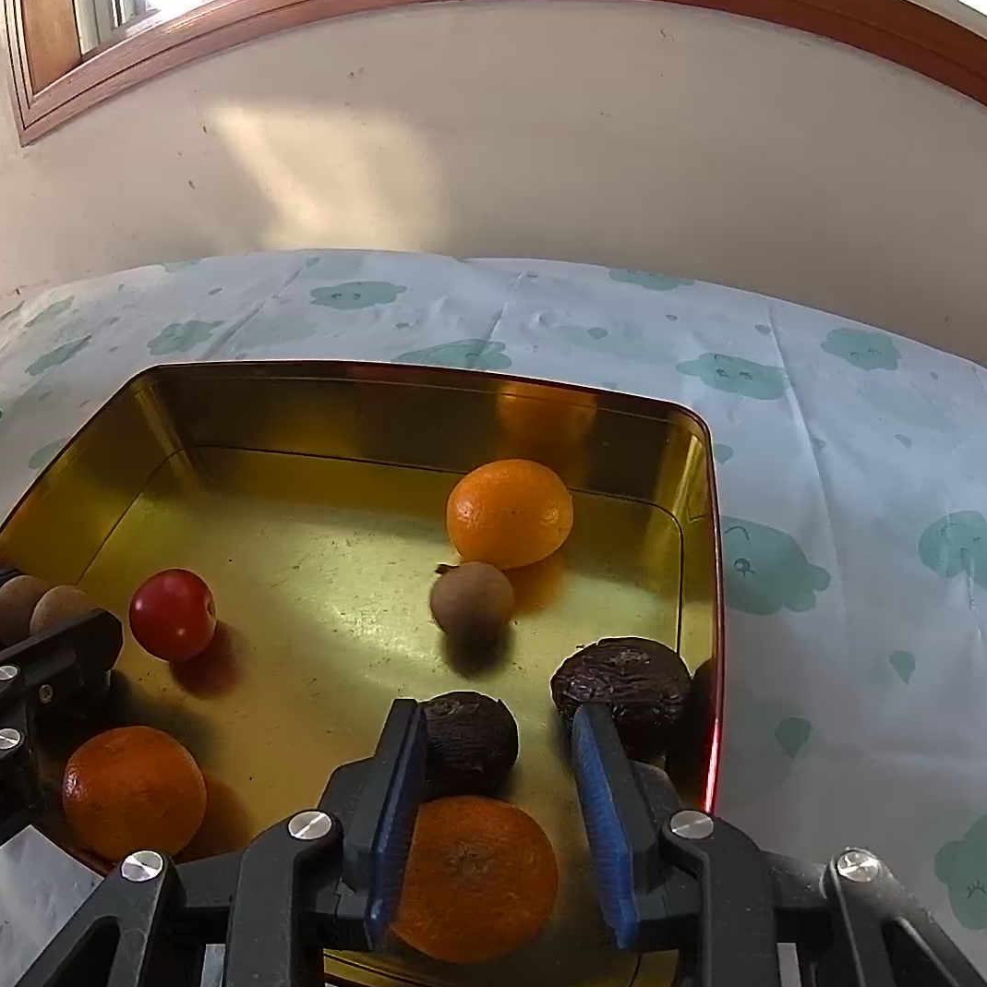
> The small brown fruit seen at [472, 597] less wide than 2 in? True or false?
True.
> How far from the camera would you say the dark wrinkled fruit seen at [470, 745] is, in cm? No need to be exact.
13 cm.
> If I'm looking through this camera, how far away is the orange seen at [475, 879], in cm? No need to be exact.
11 cm.
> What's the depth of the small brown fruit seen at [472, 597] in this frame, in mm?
165 mm.
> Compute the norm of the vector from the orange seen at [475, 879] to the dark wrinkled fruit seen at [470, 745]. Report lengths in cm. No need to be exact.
3 cm.
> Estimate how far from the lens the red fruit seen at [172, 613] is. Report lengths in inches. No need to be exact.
6 in.
